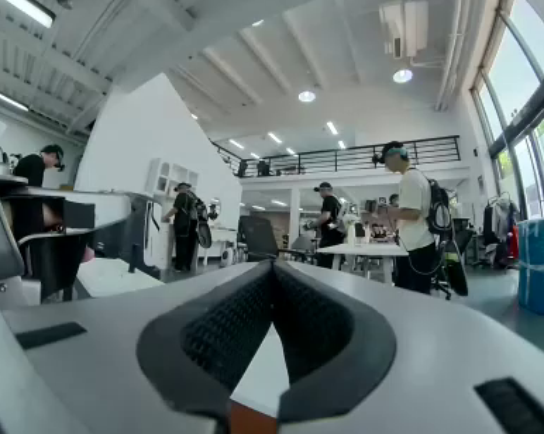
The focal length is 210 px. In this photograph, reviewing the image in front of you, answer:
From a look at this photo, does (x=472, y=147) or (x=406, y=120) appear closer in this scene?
(x=472, y=147)

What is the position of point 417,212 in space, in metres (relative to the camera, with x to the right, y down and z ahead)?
(1.047, 0.010, 1.380)

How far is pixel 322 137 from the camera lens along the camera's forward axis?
681.9cm

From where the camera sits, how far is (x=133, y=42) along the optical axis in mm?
1594

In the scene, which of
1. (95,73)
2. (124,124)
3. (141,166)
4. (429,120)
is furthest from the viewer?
(429,120)

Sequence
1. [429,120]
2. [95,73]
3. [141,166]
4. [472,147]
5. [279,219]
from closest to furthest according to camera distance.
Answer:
[95,73] → [141,166] → [472,147] → [429,120] → [279,219]

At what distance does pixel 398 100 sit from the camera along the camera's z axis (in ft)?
17.67

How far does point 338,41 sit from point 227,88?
4.20 meters

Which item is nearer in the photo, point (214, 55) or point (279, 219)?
point (214, 55)

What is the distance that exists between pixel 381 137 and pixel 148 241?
6403 mm

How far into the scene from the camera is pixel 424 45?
323.4 centimetres

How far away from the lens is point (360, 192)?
687.0 cm

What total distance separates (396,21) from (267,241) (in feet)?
16.44

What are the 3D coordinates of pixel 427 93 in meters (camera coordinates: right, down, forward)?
(4.923, -3.560, 4.948)

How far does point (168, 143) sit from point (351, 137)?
5.53 meters

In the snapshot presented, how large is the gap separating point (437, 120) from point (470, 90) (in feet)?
4.42

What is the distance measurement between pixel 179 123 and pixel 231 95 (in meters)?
4.04

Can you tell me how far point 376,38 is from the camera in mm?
3921

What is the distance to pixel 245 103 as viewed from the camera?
759.0 cm

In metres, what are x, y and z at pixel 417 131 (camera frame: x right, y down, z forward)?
(4.397, -2.332, 5.236)

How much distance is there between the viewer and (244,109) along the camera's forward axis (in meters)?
7.69

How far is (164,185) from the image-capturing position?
3690 mm

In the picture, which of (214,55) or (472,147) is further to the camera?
(214,55)
